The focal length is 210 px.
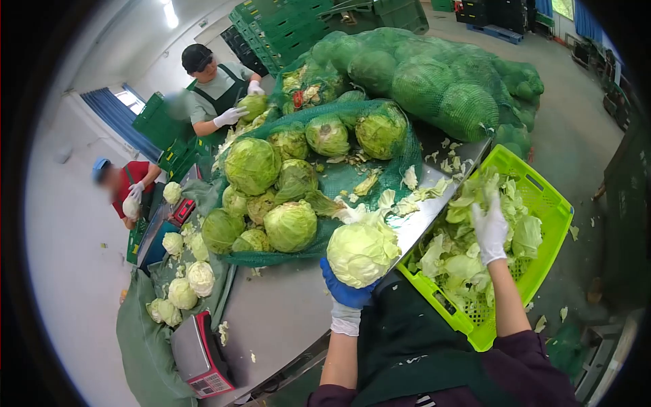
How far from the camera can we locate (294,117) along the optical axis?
24.20 inches

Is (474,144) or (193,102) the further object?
(193,102)

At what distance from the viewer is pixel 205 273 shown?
24.84 inches

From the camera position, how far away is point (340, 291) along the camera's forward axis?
1.369 ft

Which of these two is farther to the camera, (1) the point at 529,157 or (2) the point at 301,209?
(1) the point at 529,157

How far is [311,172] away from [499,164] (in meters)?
0.69

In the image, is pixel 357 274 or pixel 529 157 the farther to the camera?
pixel 529 157

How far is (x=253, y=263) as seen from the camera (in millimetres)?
570

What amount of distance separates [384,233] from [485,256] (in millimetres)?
217

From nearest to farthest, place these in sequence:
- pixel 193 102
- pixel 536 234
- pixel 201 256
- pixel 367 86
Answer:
pixel 536 234 < pixel 367 86 < pixel 201 256 < pixel 193 102

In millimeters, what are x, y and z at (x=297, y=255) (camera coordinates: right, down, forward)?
(-124, 111, 541)

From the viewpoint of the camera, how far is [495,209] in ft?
1.14

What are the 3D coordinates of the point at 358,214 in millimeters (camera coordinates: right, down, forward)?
(40, 2, 594)

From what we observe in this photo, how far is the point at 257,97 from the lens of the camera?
949 mm

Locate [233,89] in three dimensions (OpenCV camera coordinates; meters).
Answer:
(-0.671, -0.757, 0.967)

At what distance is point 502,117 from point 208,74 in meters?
1.45

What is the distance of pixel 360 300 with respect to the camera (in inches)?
16.63

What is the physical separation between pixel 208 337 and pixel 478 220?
92.2 centimetres

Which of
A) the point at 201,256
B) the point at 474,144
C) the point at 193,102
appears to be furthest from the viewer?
the point at 193,102

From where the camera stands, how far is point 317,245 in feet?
1.87

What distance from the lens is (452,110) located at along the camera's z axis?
1.254ft

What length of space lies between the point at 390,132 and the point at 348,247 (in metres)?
0.35

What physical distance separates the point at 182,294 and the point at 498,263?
1.02 metres
